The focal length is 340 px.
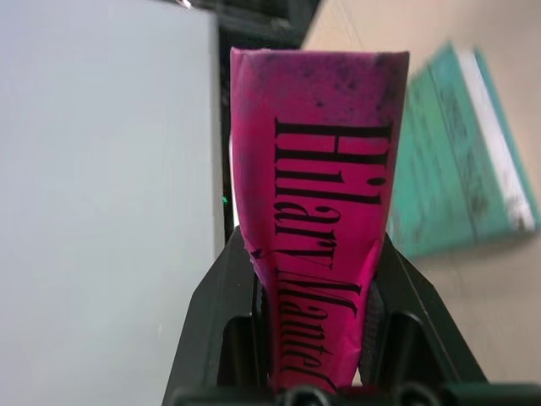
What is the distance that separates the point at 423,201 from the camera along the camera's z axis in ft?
0.941

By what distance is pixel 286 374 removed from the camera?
0.081 meters

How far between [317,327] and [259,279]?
17mm

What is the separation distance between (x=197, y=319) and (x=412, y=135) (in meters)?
0.296

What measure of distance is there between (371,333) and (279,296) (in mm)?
20

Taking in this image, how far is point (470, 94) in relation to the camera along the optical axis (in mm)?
253

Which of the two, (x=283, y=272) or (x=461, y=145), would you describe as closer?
(x=283, y=272)

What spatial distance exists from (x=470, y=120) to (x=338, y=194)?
0.807 ft

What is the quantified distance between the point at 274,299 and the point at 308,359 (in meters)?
0.020

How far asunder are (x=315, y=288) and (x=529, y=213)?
0.732ft

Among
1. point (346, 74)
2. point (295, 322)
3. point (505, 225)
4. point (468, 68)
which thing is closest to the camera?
point (346, 74)

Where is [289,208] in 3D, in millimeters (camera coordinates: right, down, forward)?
(4, 0, 60)

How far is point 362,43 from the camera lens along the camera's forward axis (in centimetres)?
45.4

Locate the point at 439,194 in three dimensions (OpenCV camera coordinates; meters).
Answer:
(0.139, -0.009, 0.272)

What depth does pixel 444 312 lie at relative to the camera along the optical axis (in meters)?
0.061

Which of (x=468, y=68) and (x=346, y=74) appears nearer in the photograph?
(x=346, y=74)

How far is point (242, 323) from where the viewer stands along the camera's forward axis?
6.0 cm

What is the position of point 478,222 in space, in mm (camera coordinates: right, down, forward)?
(150, 12, 237)

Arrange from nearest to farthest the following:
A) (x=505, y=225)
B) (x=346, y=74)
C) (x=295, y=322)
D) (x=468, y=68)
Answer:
(x=346, y=74) → (x=295, y=322) → (x=505, y=225) → (x=468, y=68)

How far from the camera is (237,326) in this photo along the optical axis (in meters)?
0.060

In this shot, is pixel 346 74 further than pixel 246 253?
No

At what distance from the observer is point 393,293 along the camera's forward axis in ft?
0.205

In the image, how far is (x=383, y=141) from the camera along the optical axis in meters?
0.055
